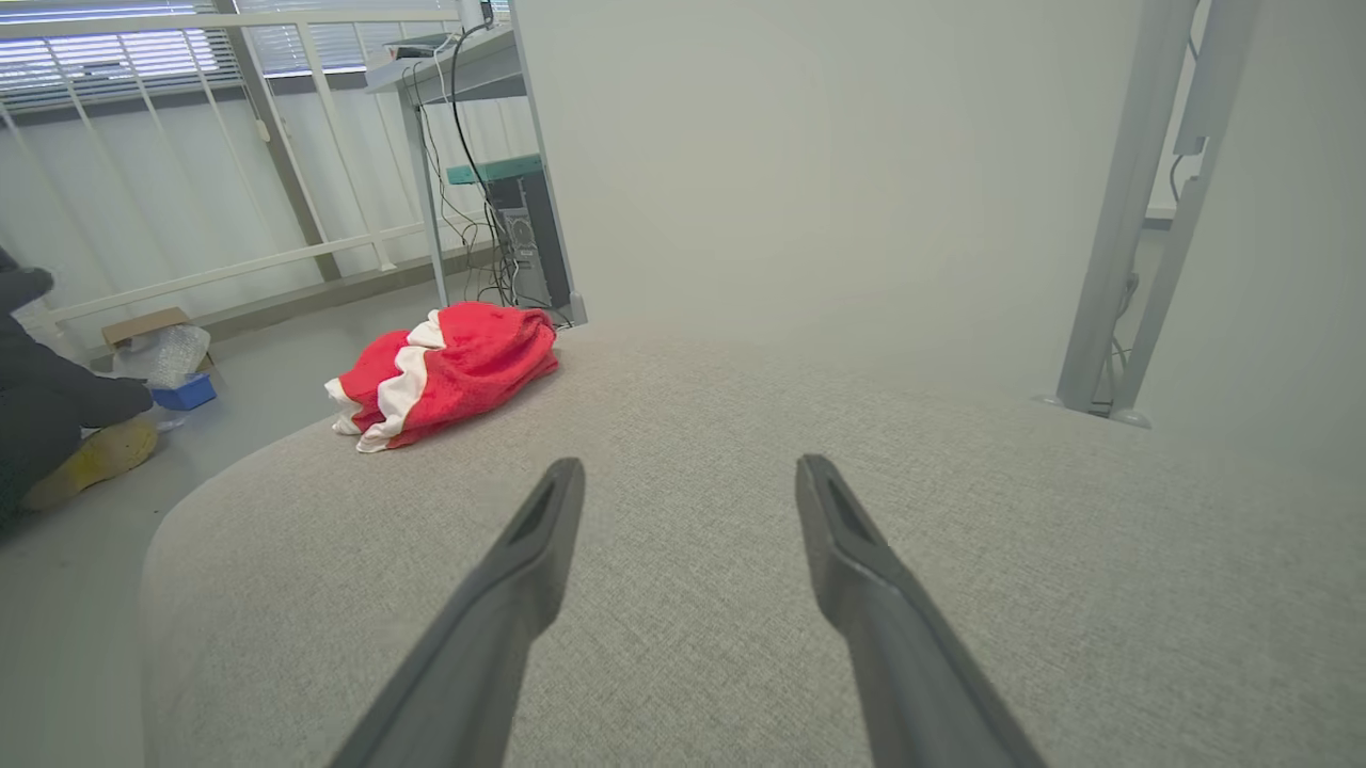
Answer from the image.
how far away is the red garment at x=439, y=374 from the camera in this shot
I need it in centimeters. About 38.6 cm.
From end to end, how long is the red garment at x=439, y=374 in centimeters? About 17.1 cm.
